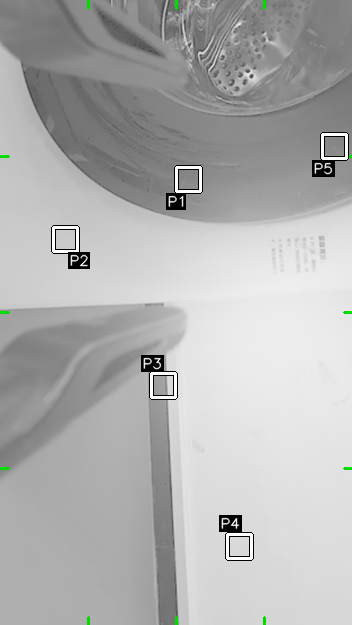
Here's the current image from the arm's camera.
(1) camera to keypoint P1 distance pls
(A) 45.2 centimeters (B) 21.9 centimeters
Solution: (A) 45.2 centimeters
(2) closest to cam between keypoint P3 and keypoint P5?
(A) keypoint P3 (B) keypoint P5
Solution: (B) keypoint P5
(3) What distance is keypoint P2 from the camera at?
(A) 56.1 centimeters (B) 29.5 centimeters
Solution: (A) 56.1 centimeters
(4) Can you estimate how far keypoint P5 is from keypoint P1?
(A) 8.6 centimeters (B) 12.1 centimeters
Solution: (B) 12.1 centimeters
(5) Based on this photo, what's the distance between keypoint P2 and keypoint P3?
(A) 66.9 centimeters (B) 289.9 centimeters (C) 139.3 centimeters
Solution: (A) 66.9 centimeters
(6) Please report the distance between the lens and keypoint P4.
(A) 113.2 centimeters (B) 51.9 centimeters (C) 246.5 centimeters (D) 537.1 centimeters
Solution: (A) 113.2 centimeters
